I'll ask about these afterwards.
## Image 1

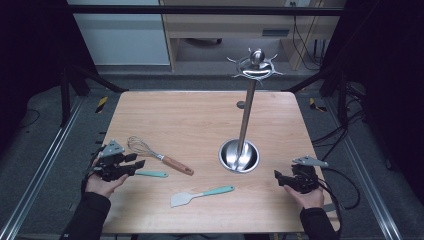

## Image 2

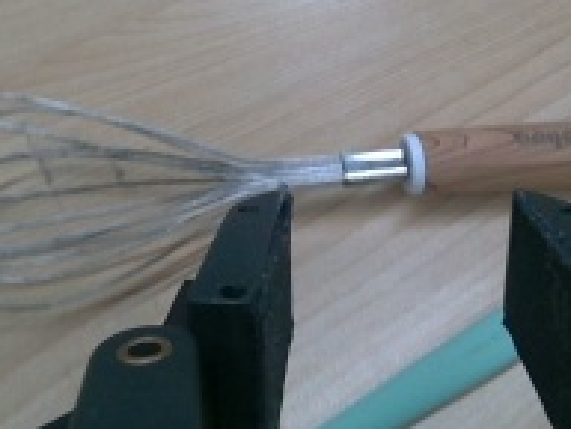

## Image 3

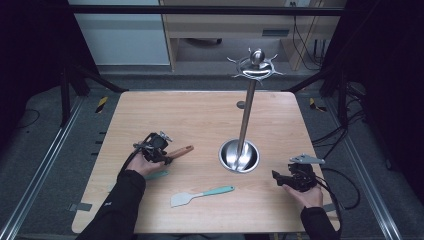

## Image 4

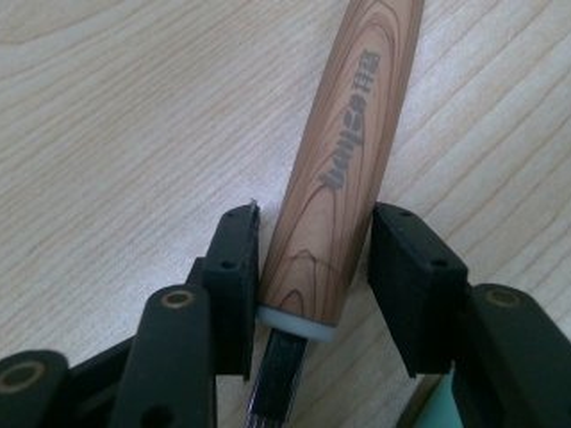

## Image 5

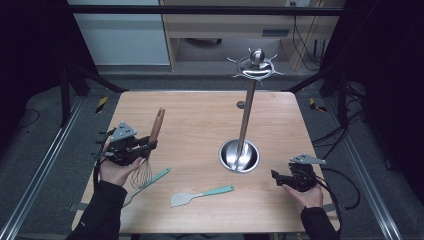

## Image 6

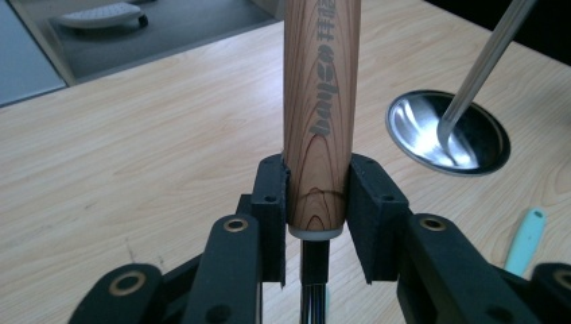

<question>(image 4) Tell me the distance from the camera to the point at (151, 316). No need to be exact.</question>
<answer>It's roughly 63 mm from the lens.</answer>
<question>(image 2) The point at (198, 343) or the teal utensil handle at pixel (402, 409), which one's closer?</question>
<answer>The point at (198, 343), it seems.</answer>
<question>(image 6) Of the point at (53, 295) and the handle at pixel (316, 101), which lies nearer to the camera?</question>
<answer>The nearer one is the handle at pixel (316, 101).</answer>
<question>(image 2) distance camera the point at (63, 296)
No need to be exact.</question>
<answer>It's roughly 201 mm from the lens.</answer>
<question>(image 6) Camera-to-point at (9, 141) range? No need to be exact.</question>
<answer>About 334 mm from the camera.</answer>
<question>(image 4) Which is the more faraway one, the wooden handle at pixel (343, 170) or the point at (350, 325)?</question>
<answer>the point at (350, 325)</answer>
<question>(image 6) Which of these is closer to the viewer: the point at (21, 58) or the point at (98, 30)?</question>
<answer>The closer one is the point at (21, 58).</answer>
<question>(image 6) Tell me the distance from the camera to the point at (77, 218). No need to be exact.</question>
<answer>It's 276 mm away.</answer>
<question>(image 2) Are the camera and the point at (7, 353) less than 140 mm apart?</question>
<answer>No</answer>
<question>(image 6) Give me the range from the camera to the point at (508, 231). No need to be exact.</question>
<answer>Roughly 277 mm.</answer>
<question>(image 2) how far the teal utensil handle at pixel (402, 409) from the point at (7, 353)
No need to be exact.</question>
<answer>Somewhere around 114 mm.</answer>
